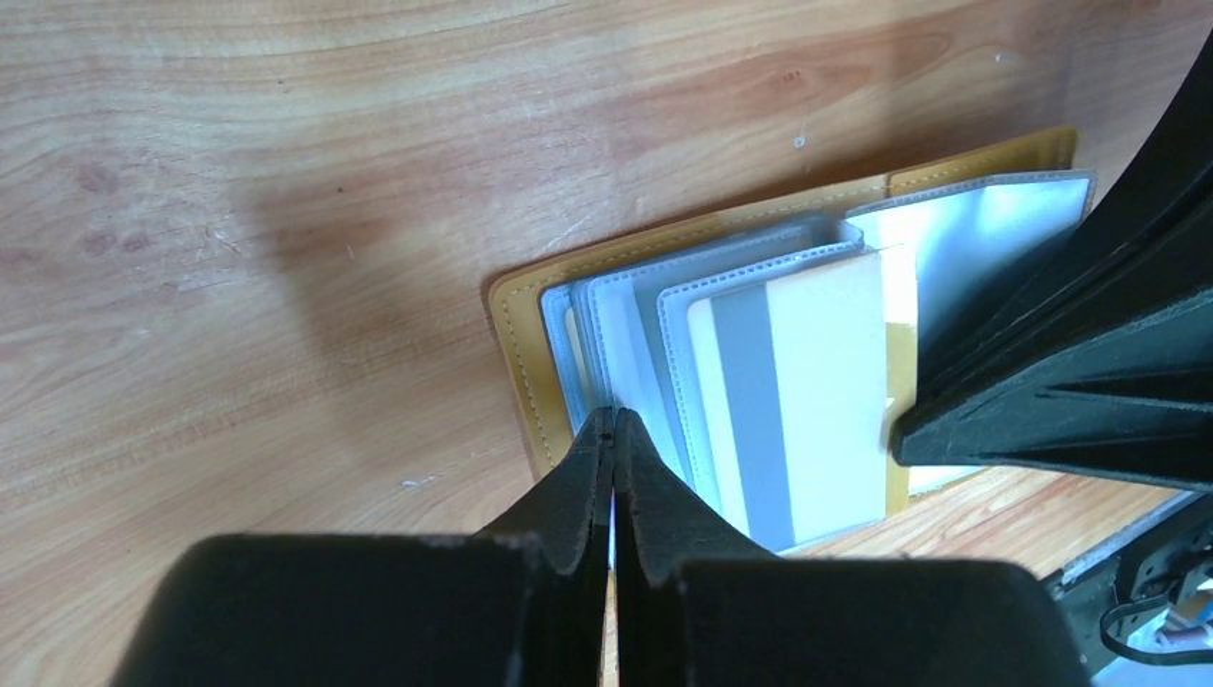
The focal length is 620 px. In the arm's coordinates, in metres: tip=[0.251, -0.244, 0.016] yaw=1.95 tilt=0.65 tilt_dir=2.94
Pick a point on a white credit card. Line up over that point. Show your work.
White credit card: pixel (810, 417)
Spot straight below the gripper: (593, 401)
Error right in the image ≈ 0.048 m
Error up in the image ≈ 0.000 m
Image right, in the arm's axes = (cos(yaw), sin(yaw)) = (cos(1.95), sin(1.95)) = (-0.370, 0.929)
Image up, in the arm's axes = (-sin(yaw), cos(yaw)) = (-0.929, -0.370)
Move = error right * image right + error up * image up = 0.048 * (-0.370, 0.929) + 0.000 * (-0.929, -0.370) = (-0.018, 0.045) m
New position = tip + move = (0.251, -0.244) + (-0.018, 0.045) = (0.233, -0.199) m
Length of the move = sqrt((-0.018)^2 + 0.045^2) = 0.048 m
Already lined up (within 0.02 m)? 0.048 >= 0.02, so no
